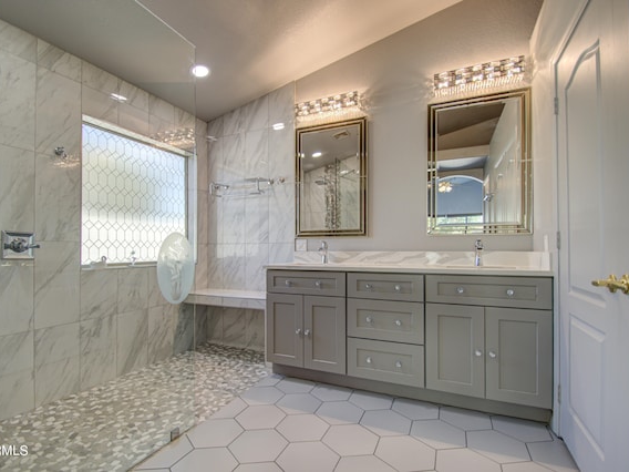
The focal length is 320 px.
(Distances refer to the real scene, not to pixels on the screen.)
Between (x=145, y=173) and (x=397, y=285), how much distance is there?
2.21 metres

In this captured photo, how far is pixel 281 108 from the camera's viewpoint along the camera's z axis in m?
3.09

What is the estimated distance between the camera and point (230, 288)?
10.8ft

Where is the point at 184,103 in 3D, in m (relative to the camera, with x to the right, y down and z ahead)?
(-1.14, -1.15, 2.72)

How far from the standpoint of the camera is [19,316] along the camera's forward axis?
1.84 meters

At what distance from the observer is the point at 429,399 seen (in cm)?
206

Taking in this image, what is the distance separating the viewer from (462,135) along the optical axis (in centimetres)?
243

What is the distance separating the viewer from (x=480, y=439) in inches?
66.1

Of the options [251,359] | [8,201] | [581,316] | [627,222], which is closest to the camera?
[627,222]

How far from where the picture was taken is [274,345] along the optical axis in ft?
8.12

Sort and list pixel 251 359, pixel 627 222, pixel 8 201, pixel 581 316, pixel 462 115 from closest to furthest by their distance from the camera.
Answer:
pixel 627 222 → pixel 581 316 → pixel 8 201 → pixel 462 115 → pixel 251 359

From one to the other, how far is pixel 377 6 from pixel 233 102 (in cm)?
160

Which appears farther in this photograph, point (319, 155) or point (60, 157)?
point (319, 155)

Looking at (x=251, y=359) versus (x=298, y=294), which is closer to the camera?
(x=298, y=294)

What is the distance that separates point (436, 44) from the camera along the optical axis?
251cm

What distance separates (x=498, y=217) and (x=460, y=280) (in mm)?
701

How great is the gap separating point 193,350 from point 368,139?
254cm

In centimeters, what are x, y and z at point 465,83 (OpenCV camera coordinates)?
(113, -114, 241)

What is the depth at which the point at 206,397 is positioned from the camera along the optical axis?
2.14 m

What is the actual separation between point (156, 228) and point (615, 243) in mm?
2767

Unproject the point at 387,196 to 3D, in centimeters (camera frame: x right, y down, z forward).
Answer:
(60, -33, 264)

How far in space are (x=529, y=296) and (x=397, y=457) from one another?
1.12m

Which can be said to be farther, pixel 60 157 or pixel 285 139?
pixel 285 139
